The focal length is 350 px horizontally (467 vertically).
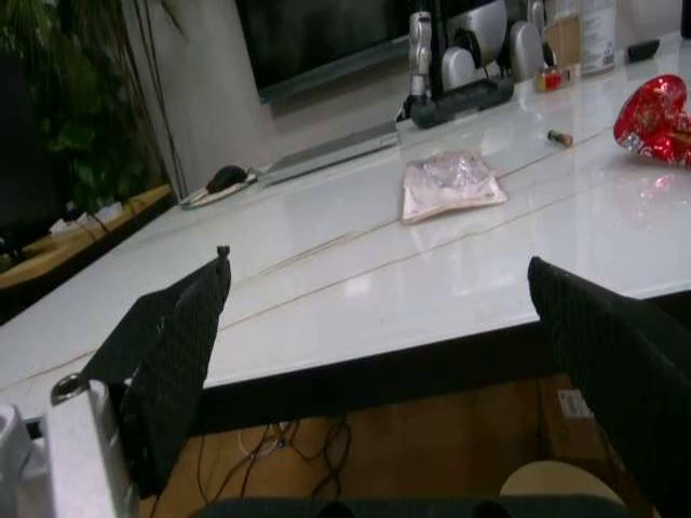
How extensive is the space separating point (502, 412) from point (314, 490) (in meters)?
0.666

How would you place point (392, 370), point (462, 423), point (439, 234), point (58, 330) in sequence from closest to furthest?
point (392, 370) → point (439, 234) → point (58, 330) → point (462, 423)

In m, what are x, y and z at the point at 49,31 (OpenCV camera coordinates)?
(-1.681, -0.978, 1.969)

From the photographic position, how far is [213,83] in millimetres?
2540

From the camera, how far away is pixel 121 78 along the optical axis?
2.316 meters

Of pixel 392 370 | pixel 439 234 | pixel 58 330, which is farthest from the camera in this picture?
pixel 58 330

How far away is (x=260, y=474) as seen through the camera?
1261 millimetres

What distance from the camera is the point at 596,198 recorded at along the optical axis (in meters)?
0.300

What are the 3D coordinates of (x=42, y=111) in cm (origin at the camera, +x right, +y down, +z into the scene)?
(-184.6, -68.2, 211.2)

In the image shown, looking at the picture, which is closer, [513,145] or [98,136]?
[513,145]

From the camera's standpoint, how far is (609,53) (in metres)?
0.661

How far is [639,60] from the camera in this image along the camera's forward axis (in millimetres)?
665

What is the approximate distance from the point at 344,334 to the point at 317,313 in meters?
0.039

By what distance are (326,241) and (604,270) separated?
0.263 metres

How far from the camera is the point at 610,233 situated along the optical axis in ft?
0.827

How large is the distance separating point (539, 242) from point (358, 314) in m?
0.148

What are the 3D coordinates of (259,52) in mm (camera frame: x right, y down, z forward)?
(-561, -1052, 2340)

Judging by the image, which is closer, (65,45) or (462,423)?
(462,423)

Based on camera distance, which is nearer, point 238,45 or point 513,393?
point 513,393

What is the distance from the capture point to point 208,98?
2.576m

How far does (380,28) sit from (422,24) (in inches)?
55.02

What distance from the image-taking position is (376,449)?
120.8cm

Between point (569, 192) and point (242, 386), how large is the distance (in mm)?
315
